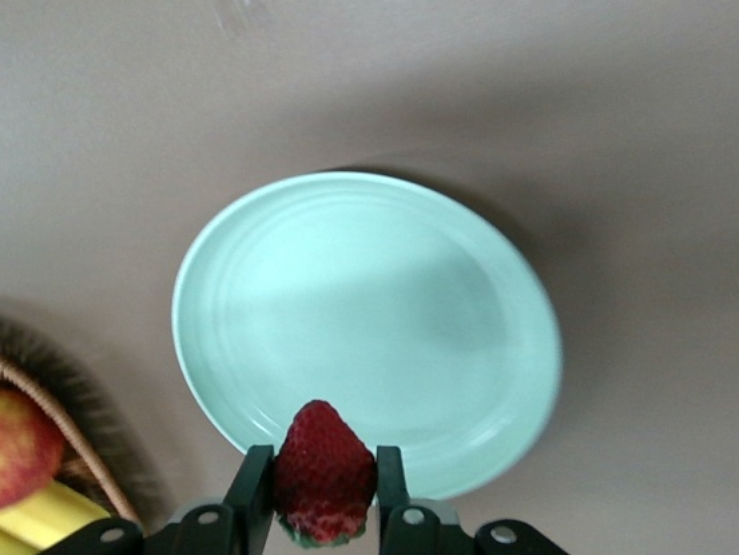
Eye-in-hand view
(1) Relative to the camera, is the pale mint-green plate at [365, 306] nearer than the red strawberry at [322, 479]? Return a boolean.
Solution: false
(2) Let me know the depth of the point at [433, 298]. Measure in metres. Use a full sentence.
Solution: The point at [433, 298] lies at roughly 0.261 m from the camera.
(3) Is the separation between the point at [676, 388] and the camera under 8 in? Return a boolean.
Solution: false
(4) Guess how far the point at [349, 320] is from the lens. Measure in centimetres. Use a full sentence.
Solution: Seen from the camera, the point at [349, 320] lies at a depth of 27.4 cm.
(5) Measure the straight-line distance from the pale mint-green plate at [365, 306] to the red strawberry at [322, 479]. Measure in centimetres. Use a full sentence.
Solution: The pale mint-green plate at [365, 306] and the red strawberry at [322, 479] sit about 13.7 cm from each other.
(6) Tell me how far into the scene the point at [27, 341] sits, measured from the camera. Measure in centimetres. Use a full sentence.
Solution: Looking through the camera, the point at [27, 341] is about 32.8 cm away.
